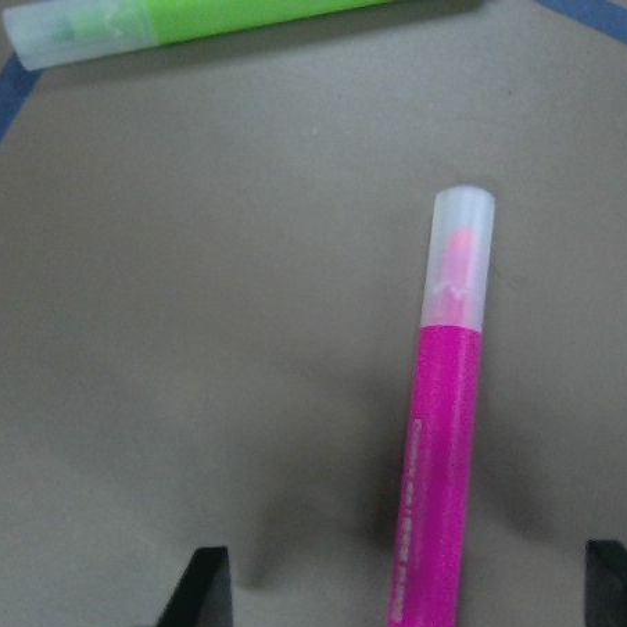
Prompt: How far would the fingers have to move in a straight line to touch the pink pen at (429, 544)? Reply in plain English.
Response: Measured at the fingertips, my distance to the pink pen at (429, 544) is 1.4 cm.

